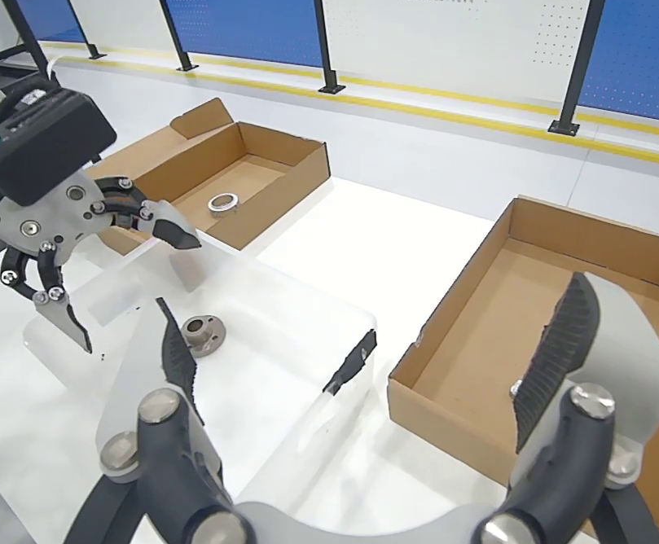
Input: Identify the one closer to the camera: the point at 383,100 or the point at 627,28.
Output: the point at 627,28
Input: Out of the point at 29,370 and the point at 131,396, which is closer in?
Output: the point at 131,396
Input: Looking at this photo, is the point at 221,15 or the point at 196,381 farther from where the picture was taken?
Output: the point at 221,15
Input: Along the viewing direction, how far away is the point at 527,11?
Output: 1.58 metres
